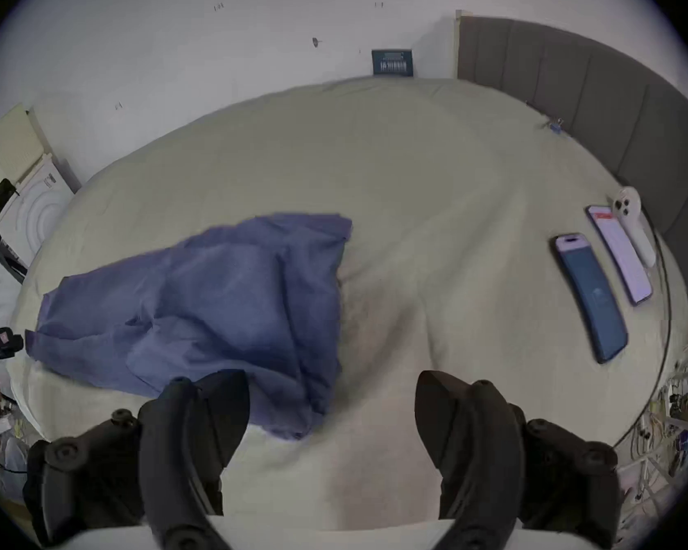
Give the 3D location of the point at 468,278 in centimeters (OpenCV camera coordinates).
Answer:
(10.7, 0.4, 18.3)

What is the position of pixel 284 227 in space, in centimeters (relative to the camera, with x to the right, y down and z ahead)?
(-6.2, -5.0, 23.5)

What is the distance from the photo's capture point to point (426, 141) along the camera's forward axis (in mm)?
307

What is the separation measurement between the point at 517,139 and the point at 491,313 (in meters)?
0.360

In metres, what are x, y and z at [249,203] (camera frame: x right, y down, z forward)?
(-0.120, -0.091, 0.271)

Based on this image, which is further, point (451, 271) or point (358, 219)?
point (358, 219)

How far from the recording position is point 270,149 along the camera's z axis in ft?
1.146

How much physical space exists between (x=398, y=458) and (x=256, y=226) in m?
0.248

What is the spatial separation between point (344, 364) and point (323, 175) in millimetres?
231

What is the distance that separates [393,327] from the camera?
17.1cm

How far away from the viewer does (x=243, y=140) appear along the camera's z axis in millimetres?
398

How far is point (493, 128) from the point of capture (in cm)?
32.1

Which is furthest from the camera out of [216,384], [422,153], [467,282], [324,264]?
[422,153]

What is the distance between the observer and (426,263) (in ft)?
0.645

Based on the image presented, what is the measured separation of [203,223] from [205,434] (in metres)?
0.272

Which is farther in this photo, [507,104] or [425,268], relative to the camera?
[507,104]

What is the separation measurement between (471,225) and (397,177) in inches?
4.25

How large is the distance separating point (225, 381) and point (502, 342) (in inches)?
7.39

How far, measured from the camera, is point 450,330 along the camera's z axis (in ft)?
0.533

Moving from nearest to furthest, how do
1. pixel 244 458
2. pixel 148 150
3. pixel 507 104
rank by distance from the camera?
pixel 244 458 < pixel 507 104 < pixel 148 150

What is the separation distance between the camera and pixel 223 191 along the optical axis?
29.5cm

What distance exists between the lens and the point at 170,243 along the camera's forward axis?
0.251 meters

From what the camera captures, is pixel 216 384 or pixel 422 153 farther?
pixel 422 153
